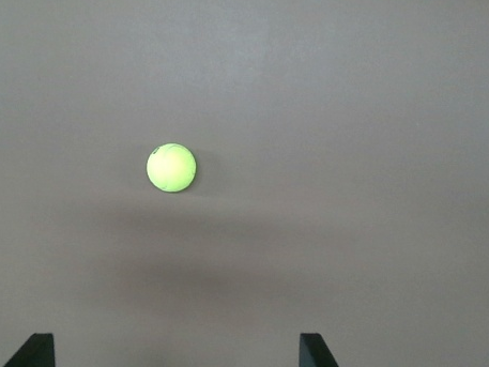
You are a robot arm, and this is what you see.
Query: Are you pointing at the tennis ball closely enough that the miss is under 0.03 meters?
Result: no
Query: how far forward must the claw go to be level with the tennis ball
Roughly is fine.
Result: roughly 0.38 meters
